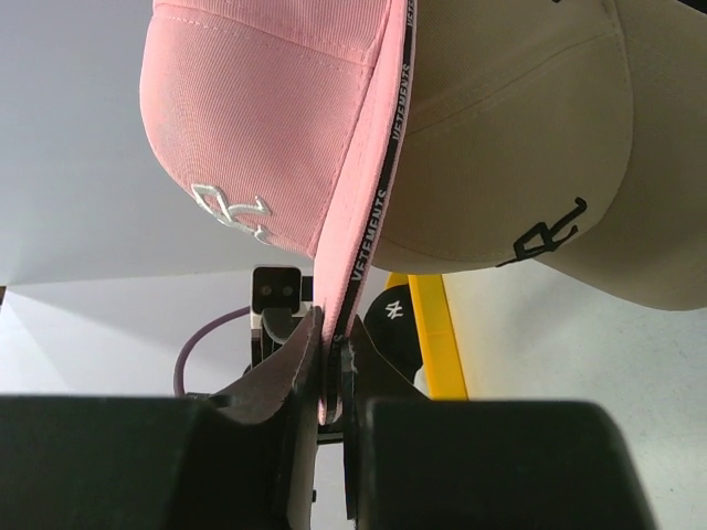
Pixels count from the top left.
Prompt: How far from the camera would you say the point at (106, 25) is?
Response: 0.514 meters

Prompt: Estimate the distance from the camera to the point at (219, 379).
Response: 0.965 meters

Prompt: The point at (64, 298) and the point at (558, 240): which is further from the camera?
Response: the point at (64, 298)

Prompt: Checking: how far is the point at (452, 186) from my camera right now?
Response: 0.178 meters

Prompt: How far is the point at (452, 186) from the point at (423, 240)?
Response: 0.030 meters

